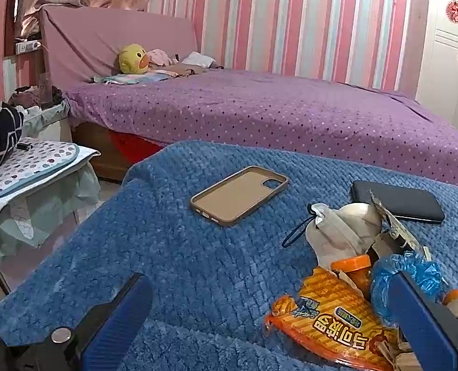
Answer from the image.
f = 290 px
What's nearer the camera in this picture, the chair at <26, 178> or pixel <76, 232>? pixel <76, 232>
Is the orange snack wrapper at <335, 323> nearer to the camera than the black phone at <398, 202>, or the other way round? orange snack wrapper
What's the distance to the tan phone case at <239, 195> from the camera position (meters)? 0.406
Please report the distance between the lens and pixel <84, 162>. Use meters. 0.678
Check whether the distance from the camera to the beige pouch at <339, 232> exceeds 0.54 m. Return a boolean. false
